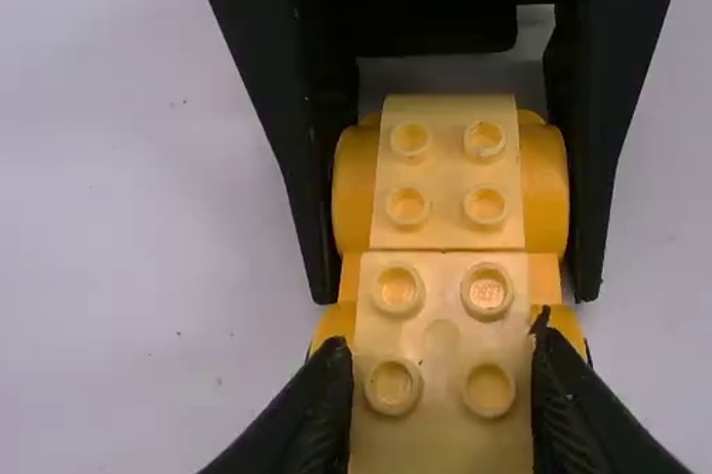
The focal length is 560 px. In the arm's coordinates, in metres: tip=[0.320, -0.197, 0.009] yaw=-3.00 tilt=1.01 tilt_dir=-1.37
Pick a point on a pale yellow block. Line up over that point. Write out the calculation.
Pale yellow block: pixel (443, 440)
Where the gripper would land: (445, 366)
Offset right in the picture ~ -0.001 m
Offset up in the picture ~ -0.012 m
Picture right, in the arm's axes = (cos(yaw), sin(yaw)) = (cos(-3.00), sin(-3.00)) = (-0.990, -0.141)
Picture up, in the arm's axes = (-sin(yaw), cos(yaw)) = (0.141, -0.990)
Move = offset right * picture right + offset up * picture up = -0.001 * (-0.990, -0.141) + (-0.012) * (0.141, -0.990) = (-0.001, 0.012) m
New position = tip + move = (0.320, -0.197) + (-0.001, 0.012) = (0.319, -0.185) m
Distance to move = sqrt((-0.001)**2 + 0.012**2) = 0.012 m
Lined up before moving (within 0.02 m)? 0.012 < 0.02, so yes
